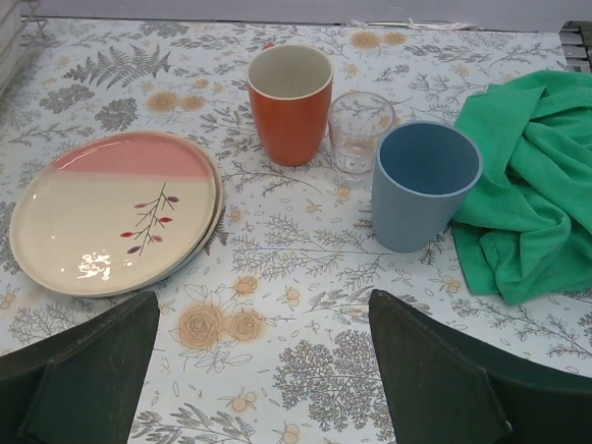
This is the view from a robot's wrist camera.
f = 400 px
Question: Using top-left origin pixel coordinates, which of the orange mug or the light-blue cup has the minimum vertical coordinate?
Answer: the orange mug

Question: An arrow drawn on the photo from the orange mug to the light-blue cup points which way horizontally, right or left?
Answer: right

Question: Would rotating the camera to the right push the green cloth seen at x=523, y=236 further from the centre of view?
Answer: no

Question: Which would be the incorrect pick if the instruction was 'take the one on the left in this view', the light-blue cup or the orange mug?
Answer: the light-blue cup

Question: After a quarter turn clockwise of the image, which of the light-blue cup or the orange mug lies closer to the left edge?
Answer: the light-blue cup

